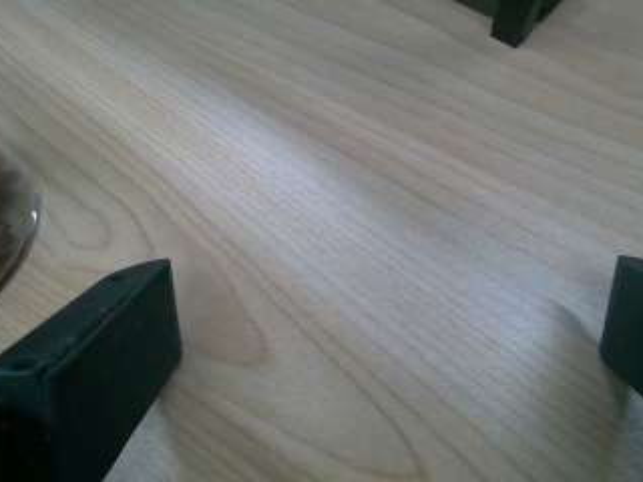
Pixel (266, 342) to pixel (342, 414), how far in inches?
0.9 inches
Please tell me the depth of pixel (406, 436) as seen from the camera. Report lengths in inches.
3.4 inches
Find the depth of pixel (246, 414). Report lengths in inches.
3.6 inches
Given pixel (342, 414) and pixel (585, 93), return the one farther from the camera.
pixel (585, 93)
